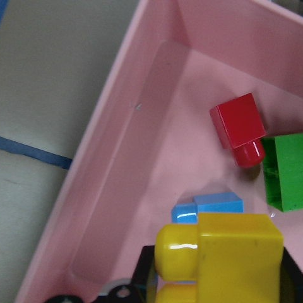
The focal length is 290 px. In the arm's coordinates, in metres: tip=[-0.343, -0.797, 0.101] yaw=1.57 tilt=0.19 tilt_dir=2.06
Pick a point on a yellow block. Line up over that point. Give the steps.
Yellow block: at (221, 255)
Spot straight below the gripper: (217, 257)
Error right in the picture ≈ -0.006 m
Error up in the picture ≈ 0.013 m
Picture right, in the arm's axes = (cos(yaw), sin(yaw)) = (cos(1.57), sin(1.57)) = (0.001, 1.000)
Picture up, in the arm's axes = (-sin(yaw), cos(yaw)) = (-1.000, 0.001)
Move = error right × picture right + error up × picture up = -0.006 × (0.001, 1.000) + 0.013 × (-1.000, 0.001) = (-0.013, -0.006) m
New position = tip + move = (-0.343, -0.797) + (-0.013, -0.006) = (-0.356, -0.803) m
Distance to move = √((-0.013)² + (-0.006)²) = 0.014 m
Lined up before moving (within 0.02 m)? 0.014 < 0.02, so yes
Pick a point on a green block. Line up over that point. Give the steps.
Green block: at (297, 171)
Spot straight below the gripper: (217, 257)
Error right in the picture ≈ 0.084 m
Error up in the picture ≈ 0.038 m
Picture right, in the arm's axes = (cos(yaw), sin(yaw)) = (cos(1.57), sin(1.57)) = (0.001, 1.000)
Picture up, in the arm's axes = (-sin(yaw), cos(yaw)) = (-1.000, 0.001)
Move = error right × picture right + error up × picture up = 0.084 × (0.001, 1.000) + 0.038 × (-1.000, 0.001) = (-0.038, 0.084) m
New position = tip + move = (-0.343, -0.797) + (-0.038, 0.084) = (-0.381, -0.713) m
Distance to move = √((-0.038)² + 0.084²) = 0.092 m
Lined up before moving (within 0.02 m)? 0.092 ≥ 0.02, so no
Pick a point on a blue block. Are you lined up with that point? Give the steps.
Blue block: at (209, 207)
Spot straight below the gripper: (217, 257)
Error right in the picture ≈ 0.011 m, after correcting for the viewing angle (in raw pixels, the point is left of the landing spot)
Error up in the picture ≈ 0.011 m
Picture right, in the arm's axes = (cos(yaw), sin(yaw)) = (cos(1.57), sin(1.57)) = (0.001, 1.000)
Picture up, in the arm's axes = (-sin(yaw), cos(yaw)) = (-1.000, 0.001)
Move = error right × picture right + error up × picture up = 0.011 × (0.001, 1.000) + 0.011 × (-1.000, 0.001) = (-0.011, 0.011) m
New position = tip + move = (-0.343, -0.797) + (-0.011, 0.011) = (-0.354, -0.786) m
Distance to move = √((-0.011)² + 0.011²) = 0.016 m
Lined up (within 0.02 m)? 0.016 < 0.02, so yes
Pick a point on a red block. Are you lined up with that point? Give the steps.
Red block: at (239, 126)
Spot straight below the gripper: (217, 257)
Error right in the picture ≈ 0.036 m
Error up in the picture ≈ 0.076 m
Picture right, in the arm's axes = (cos(yaw), sin(yaw)) = (cos(1.57), sin(1.57)) = (0.001, 1.000)
Picture up, in the arm's axes = (-sin(yaw), cos(yaw)) = (-1.000, 0.001)
Move = error right × picture right + error up × picture up = 0.036 × (0.001, 1.000) + 0.076 × (-1.000, 0.001) = (-0.076, 0.036) m
New position = tip + move = (-0.343, -0.797) + (-0.076, 0.036) = (-0.419, -0.761) m
Distance to move = √((-0.076)² + 0.036²) = 0.084 m
Lined up (within 0.02 m)? 0.084 ≥ 0.02, so no
